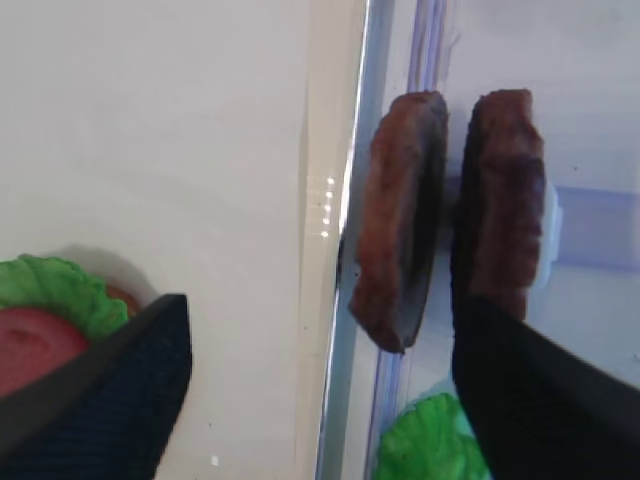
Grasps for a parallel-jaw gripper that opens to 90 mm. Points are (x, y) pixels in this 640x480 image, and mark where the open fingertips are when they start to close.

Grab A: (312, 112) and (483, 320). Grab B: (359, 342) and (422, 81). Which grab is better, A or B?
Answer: B

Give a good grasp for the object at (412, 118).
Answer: [[347, 334], [450, 85]]

